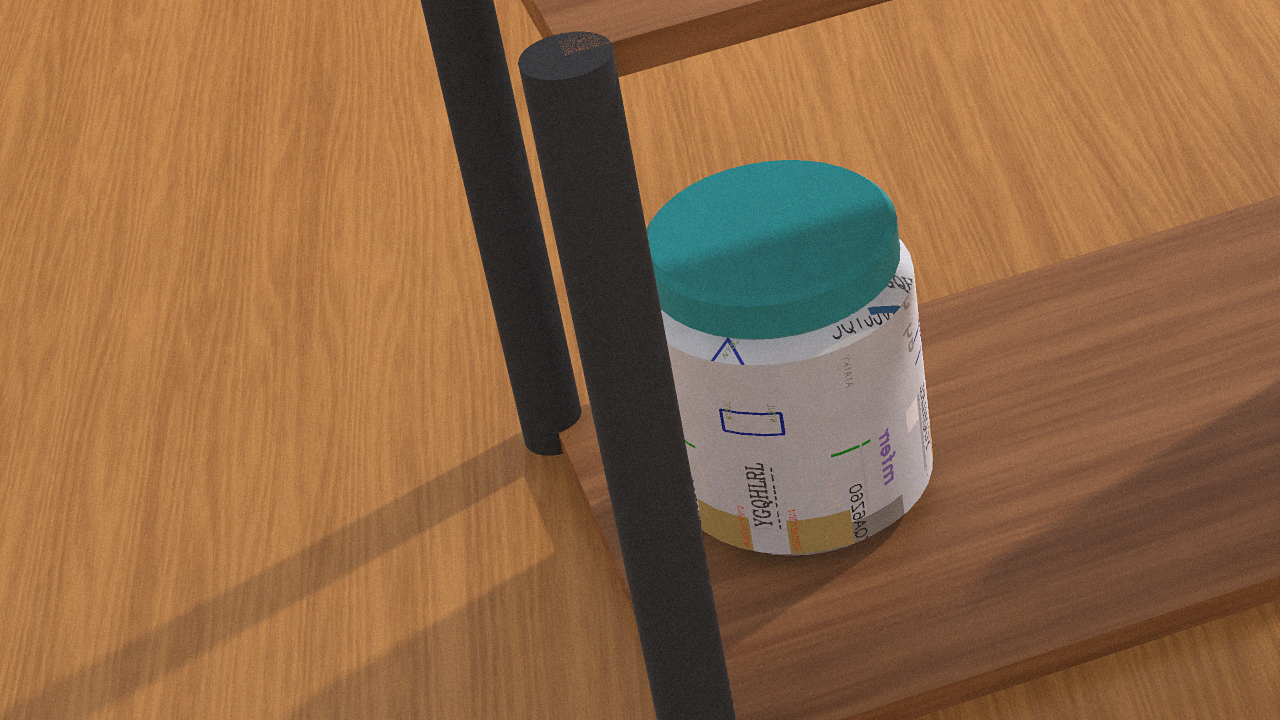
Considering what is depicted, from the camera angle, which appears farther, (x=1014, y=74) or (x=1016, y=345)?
(x=1014, y=74)

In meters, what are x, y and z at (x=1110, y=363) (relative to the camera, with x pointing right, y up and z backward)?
(0.152, -0.001, -0.749)

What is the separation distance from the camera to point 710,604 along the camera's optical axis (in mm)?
596

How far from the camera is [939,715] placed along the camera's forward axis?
2.128 feet

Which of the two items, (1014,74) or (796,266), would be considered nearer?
(796,266)

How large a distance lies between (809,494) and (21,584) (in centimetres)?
26.7

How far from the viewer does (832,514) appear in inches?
26.83

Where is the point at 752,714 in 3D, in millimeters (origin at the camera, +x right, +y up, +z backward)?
(31, -99, -648)

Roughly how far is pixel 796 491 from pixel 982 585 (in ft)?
0.199

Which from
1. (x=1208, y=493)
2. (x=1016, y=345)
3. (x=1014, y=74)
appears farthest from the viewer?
(x=1014, y=74)

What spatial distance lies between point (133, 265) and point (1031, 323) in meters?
0.356

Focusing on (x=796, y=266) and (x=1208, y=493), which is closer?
(x=796, y=266)

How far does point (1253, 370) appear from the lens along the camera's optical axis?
28.95 inches

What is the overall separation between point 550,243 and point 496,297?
141mm

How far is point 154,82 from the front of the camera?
3.380 ft

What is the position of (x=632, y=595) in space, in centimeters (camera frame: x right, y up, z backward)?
(-0.2, -6.0, -59.3)

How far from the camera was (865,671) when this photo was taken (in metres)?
0.655

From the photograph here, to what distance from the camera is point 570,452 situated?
75.6 cm

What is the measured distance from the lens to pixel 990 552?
686 millimetres

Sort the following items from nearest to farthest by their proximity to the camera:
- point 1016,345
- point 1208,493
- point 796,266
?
point 796,266 < point 1208,493 < point 1016,345

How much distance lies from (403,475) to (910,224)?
0.693 ft

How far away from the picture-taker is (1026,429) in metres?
0.729

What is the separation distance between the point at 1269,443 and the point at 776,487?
0.155 m
